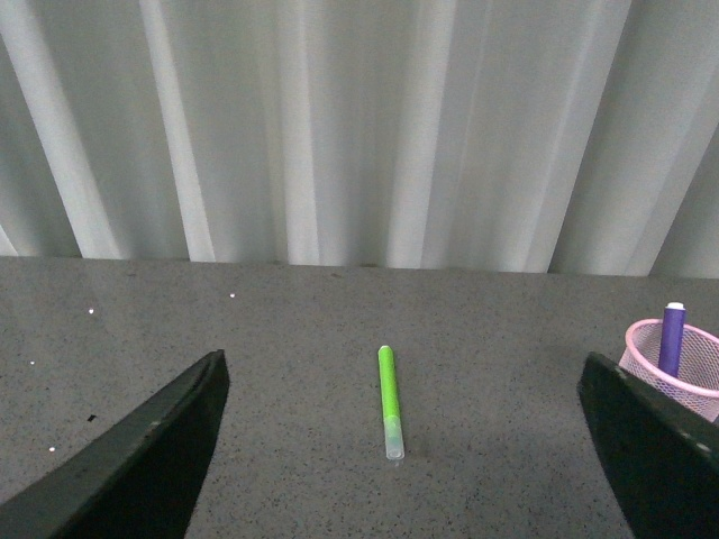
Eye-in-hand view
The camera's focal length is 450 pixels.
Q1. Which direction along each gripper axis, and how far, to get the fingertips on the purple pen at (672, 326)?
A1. Right: 0.268 meters, down: 0.166 meters, forward: 0.240 meters

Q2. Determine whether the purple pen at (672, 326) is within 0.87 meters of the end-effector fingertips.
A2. Yes

